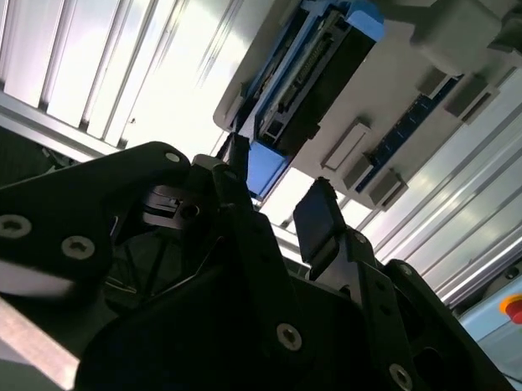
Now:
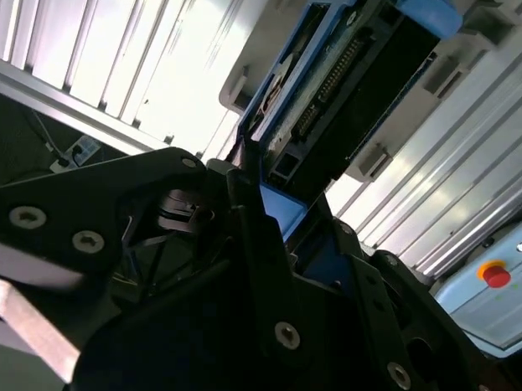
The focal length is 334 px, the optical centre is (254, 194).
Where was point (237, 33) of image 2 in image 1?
[234, 46]
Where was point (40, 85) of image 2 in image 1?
[14, 103]
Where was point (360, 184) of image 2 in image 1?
[370, 211]
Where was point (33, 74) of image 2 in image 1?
[5, 91]
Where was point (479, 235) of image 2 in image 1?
[500, 264]
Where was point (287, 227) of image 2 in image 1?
hidden
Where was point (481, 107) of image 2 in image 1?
[509, 128]
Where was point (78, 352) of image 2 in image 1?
on the gripper
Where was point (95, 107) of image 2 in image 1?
[76, 127]
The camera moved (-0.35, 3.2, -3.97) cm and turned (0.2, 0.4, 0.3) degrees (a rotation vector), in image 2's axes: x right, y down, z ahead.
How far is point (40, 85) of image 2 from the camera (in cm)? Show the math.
In image 1: (14, 103)
Lens distortion: small
Corrected for the turn = (14, 103) rotated by (-0.2, -0.4, -0.3) degrees = (10, 105)
Shift in x = 10 - 40 = -30 px
Pixels from centre = 10 - 254 = -244 px
Depth = (focal length * move right - pixels from centre * move ahead) / shift = (334 * (-0.35) - (-244) * (-3.97)) / (-30) = (-116.9 - 968.68) / (-30) = -1085.58 / (-30) = 36.2 cm
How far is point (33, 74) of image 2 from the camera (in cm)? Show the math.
In image 1: (5, 91)
Lens distortion: small
Corrected for the turn = (5, 91) rotated by (-0.2, -0.4, -0.3) degrees = (1, 93)
Shift in x = 1 - 33 = -32 px
Pixels from centre = 1 - 254 = -253 px
Depth = (focal length * move right - pixels from centre * move ahead) / shift = (334 * (-0.35) - (-253) * (-3.97)) / (-32) = (-116.9 - 1004.41) / (-32) = -1121.31 / (-32) = 35.0 cm
